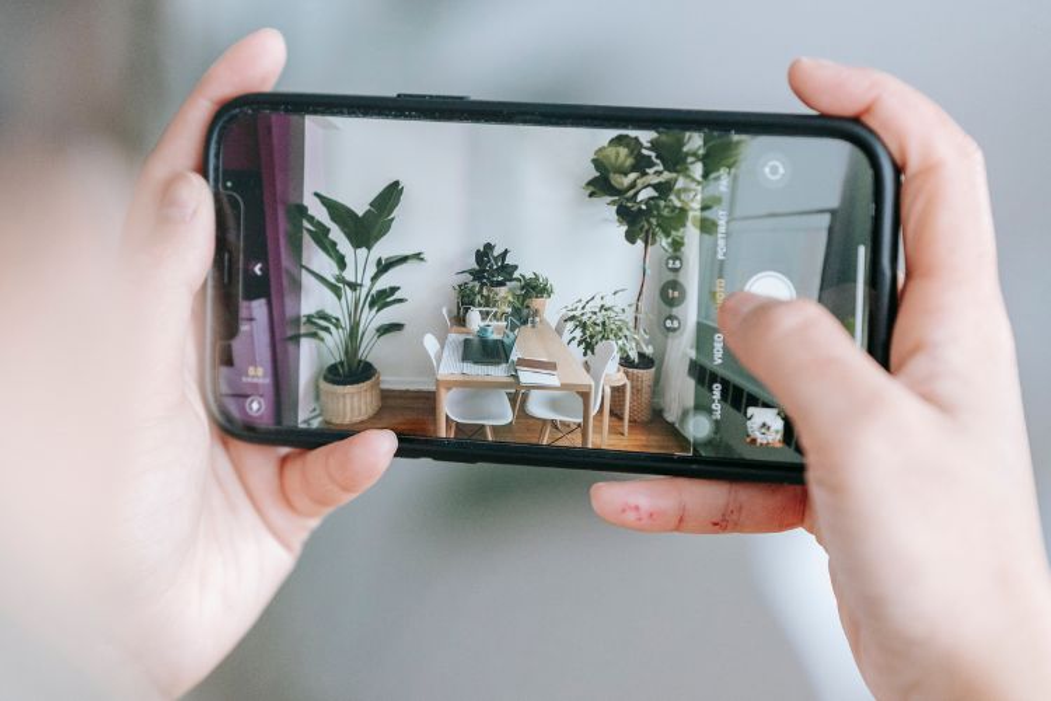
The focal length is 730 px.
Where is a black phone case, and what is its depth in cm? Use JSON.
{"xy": [597, 121], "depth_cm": 15.5}
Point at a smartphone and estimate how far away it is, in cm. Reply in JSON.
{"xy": [531, 274], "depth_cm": 16.3}
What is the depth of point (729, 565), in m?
0.20
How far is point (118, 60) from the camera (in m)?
0.19
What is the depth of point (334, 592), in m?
0.21
